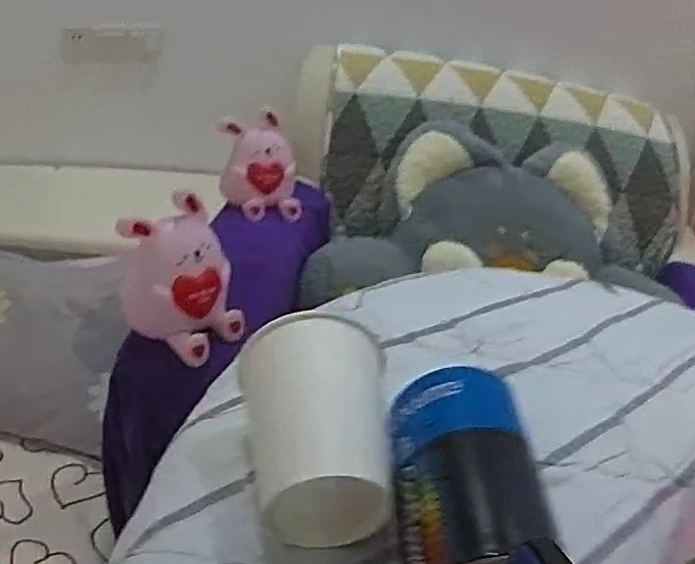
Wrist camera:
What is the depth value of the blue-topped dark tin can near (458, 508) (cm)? I'd estimate 22.2 cm.
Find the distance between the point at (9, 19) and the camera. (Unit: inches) Depth: 48.8 in.
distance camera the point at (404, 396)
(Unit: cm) Maybe 29.0 cm.
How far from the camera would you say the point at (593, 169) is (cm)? I'd estimate 100.7 cm.
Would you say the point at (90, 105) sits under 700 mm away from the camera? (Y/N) N
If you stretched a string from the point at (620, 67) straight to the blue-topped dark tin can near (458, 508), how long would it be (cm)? Roughly 119.7 cm.
